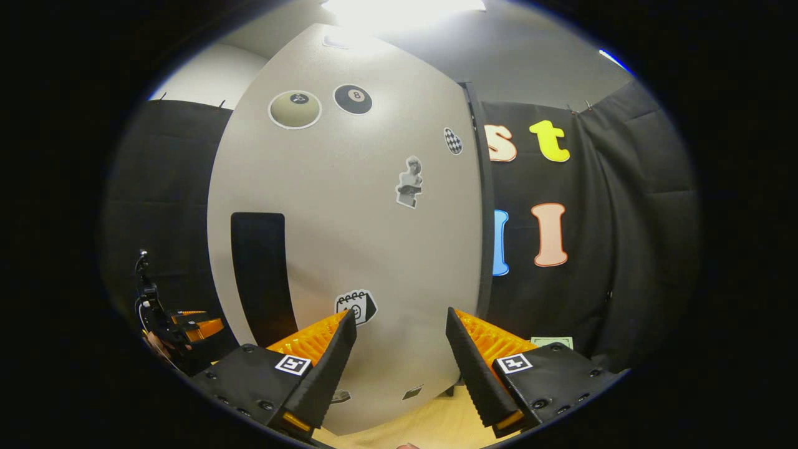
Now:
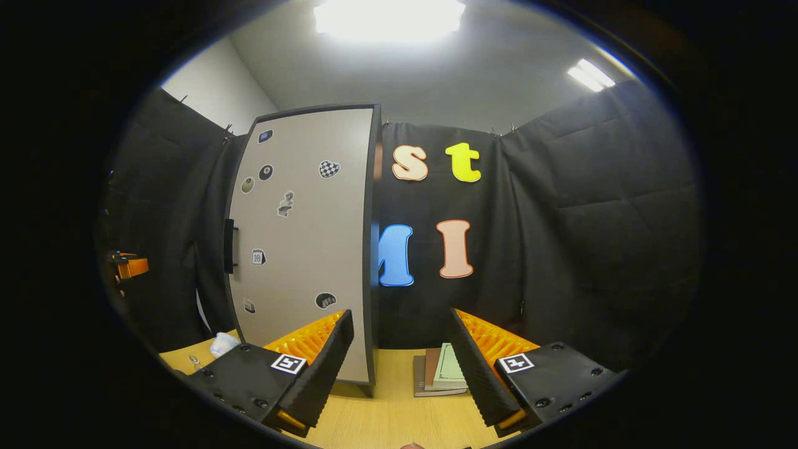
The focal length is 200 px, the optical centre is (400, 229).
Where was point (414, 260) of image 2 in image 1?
[510, 248]
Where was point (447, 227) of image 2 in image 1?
[542, 211]
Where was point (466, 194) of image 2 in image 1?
[558, 175]
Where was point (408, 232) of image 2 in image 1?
[504, 218]
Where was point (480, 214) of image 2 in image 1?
[574, 196]
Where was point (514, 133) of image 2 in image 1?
[591, 110]
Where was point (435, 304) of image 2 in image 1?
[528, 295]
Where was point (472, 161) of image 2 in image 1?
[558, 139]
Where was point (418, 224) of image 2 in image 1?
[513, 208]
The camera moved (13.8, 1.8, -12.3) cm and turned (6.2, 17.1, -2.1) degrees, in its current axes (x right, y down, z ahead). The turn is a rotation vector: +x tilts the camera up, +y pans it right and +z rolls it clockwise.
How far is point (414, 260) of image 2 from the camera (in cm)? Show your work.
Match in image 1: (510, 248)
Lens distortion: too large to triangulate
Depth ≈ 89.1 cm
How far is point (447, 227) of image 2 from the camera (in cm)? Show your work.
Match in image 1: (542, 211)
Lens distortion: too large to triangulate
Depth ≈ 92.0 cm
